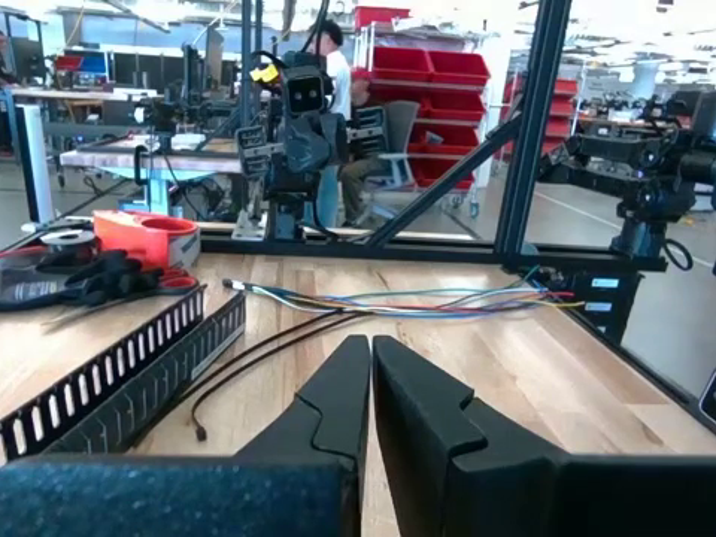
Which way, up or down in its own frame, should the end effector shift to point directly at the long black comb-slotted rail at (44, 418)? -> Down
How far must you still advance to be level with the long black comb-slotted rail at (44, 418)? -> 16.5 cm
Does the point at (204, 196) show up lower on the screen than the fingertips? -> No
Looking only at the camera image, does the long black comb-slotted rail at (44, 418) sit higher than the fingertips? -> No
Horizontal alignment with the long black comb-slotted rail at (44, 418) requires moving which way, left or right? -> Left
